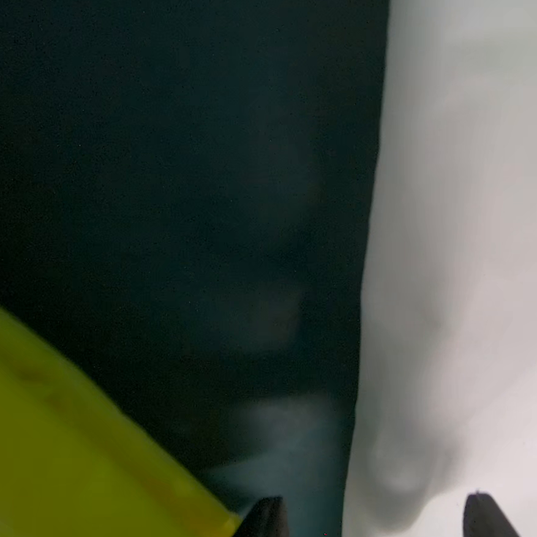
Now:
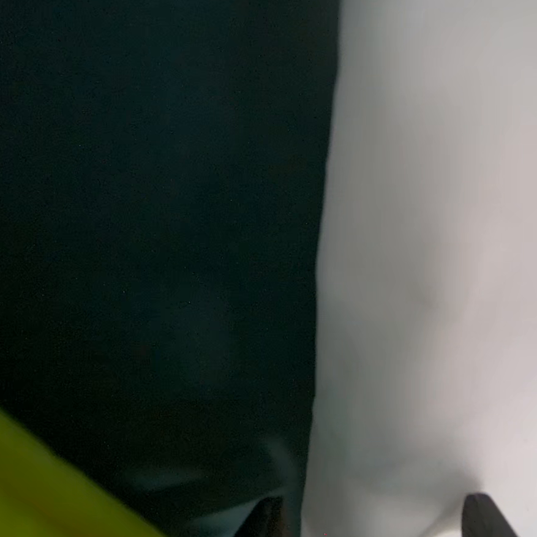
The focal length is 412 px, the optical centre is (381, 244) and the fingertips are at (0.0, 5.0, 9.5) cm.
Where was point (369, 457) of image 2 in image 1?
[391, 445]
